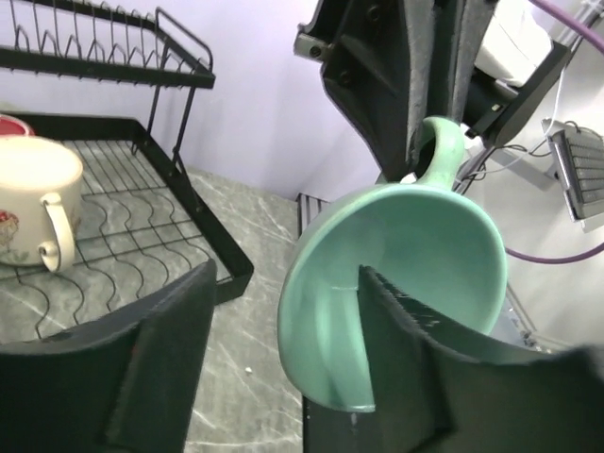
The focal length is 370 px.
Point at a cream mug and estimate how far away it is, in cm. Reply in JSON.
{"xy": [32, 203], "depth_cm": 37.6}
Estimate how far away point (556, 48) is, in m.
0.385
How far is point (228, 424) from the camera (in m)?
0.407
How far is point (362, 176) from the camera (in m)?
0.828
